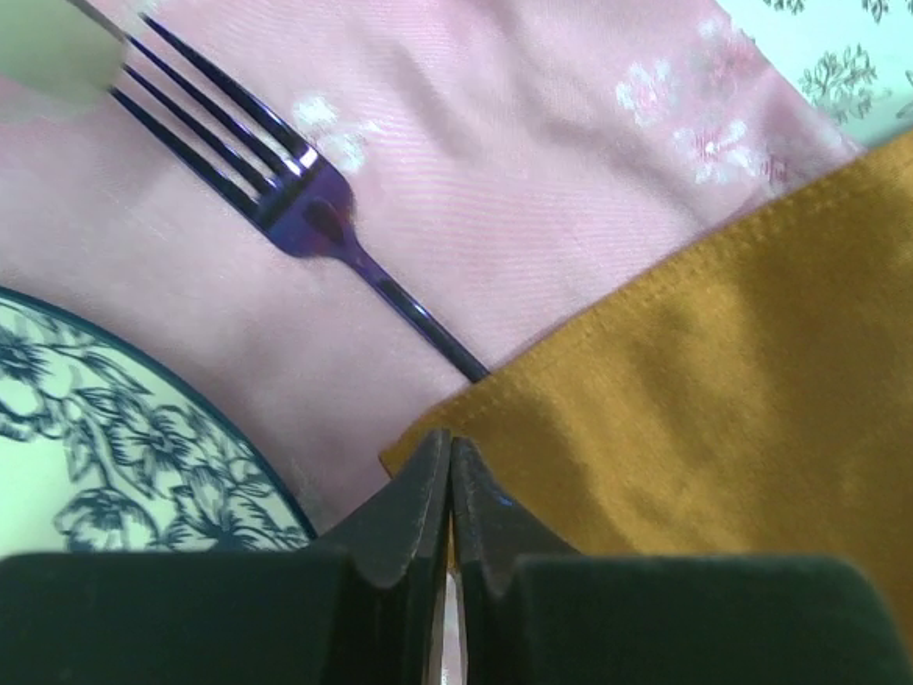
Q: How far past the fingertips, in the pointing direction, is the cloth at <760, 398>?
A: approximately 1.0 cm
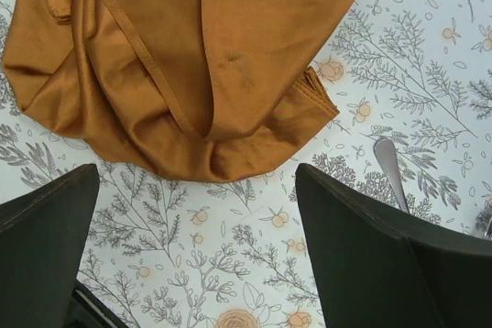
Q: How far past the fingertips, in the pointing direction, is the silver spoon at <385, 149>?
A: approximately 10.3 cm
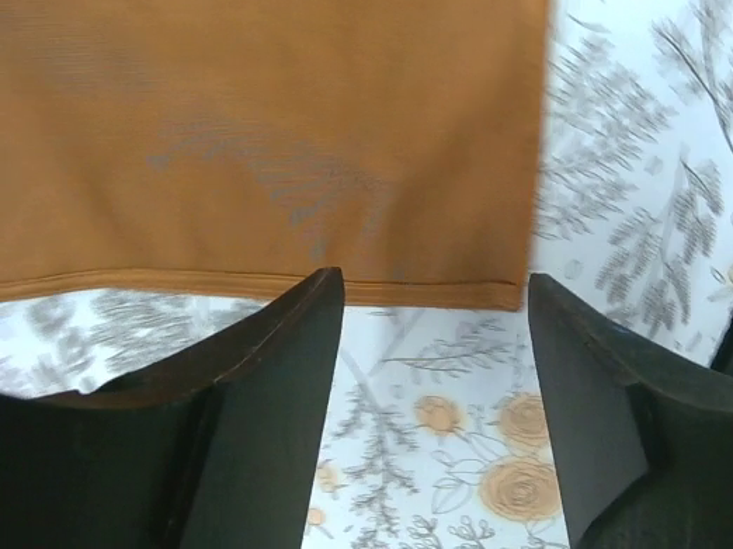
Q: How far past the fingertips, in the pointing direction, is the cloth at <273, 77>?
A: approximately 7.3 cm
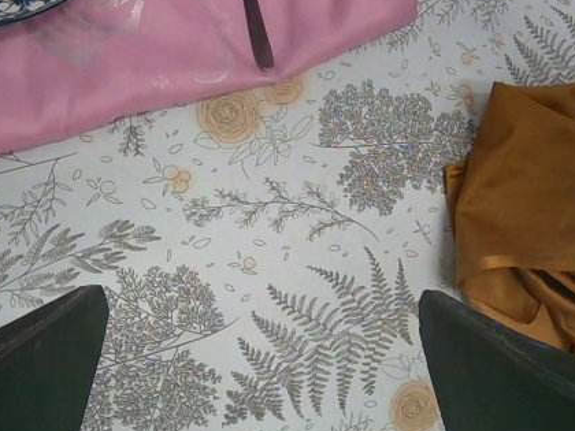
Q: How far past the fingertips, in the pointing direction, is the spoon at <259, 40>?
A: approximately 22.0 cm
